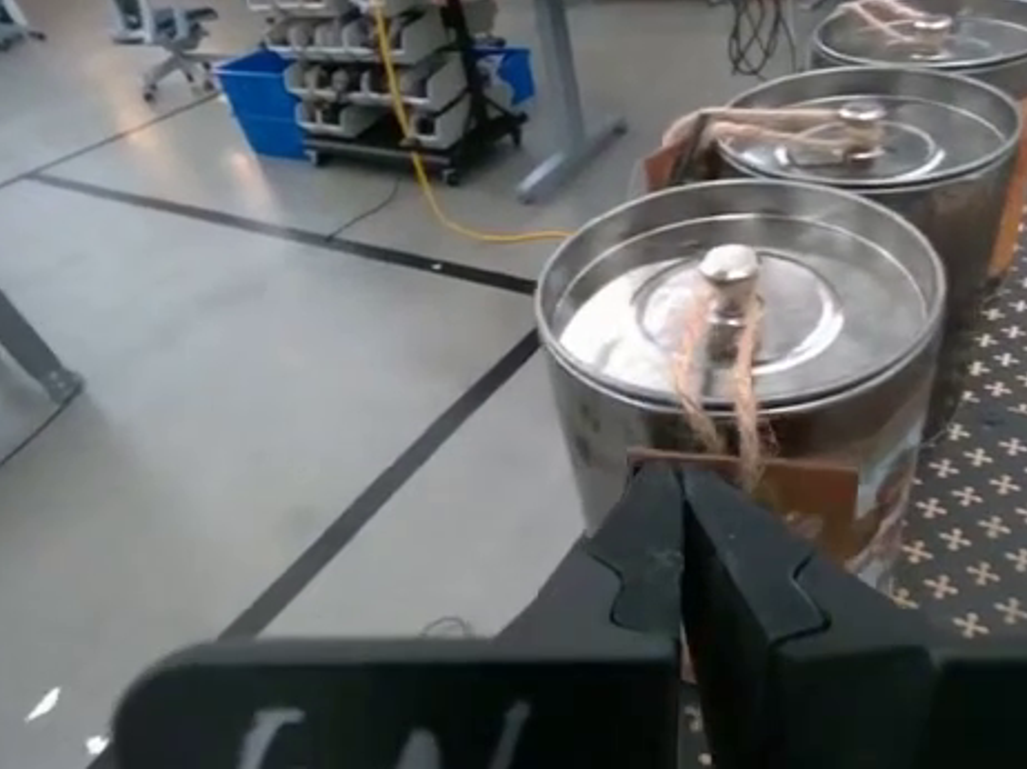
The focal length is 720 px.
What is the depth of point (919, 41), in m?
0.231
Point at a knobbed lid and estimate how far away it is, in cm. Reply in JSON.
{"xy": [810, 234], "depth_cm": 14.8}
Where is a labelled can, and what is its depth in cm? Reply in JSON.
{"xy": [843, 261], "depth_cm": 14.1}
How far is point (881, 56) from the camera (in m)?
0.233
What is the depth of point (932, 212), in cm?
16.0
